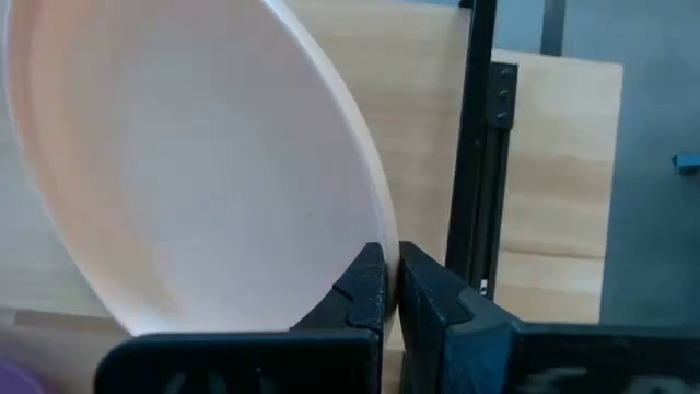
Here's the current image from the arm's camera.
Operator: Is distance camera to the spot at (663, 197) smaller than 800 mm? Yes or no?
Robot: no
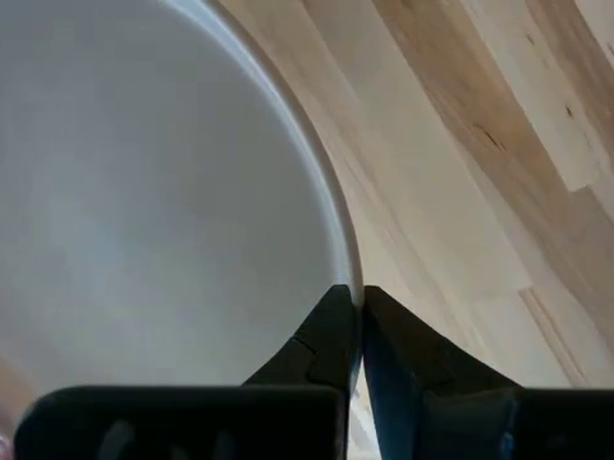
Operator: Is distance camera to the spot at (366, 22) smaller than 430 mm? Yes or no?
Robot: yes
